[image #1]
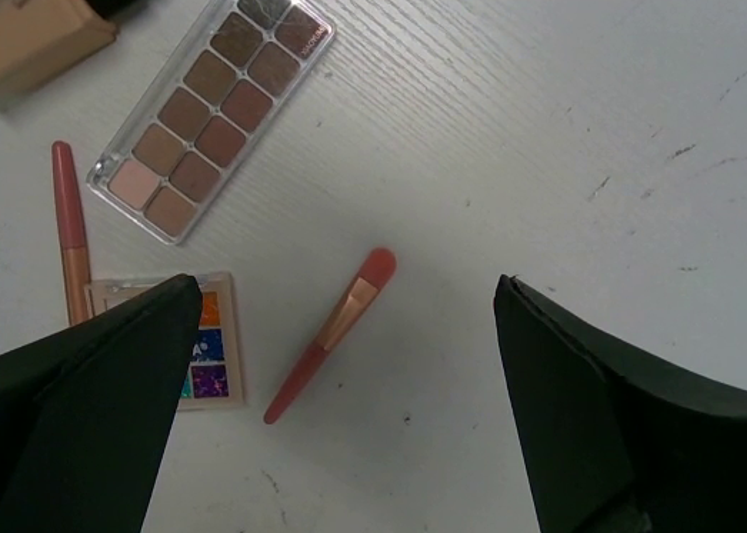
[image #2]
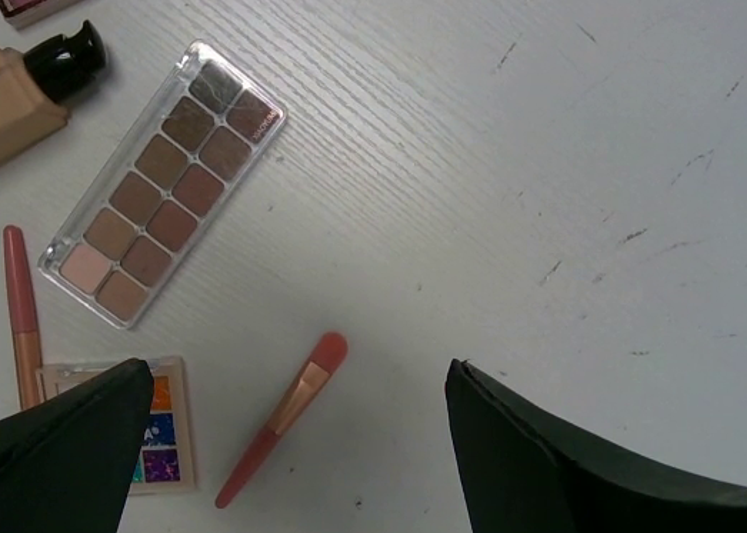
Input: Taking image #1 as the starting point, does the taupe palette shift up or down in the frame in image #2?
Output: Down.
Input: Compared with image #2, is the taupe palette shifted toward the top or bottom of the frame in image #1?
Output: Top.
